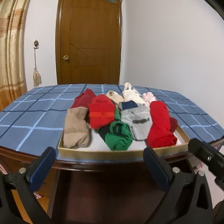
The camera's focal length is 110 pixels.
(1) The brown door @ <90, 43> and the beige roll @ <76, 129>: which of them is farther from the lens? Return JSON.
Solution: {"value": "brown door"}
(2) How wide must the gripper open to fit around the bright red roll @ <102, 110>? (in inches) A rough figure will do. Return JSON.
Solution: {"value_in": 2}
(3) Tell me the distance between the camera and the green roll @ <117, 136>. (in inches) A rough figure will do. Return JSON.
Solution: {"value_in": 8}
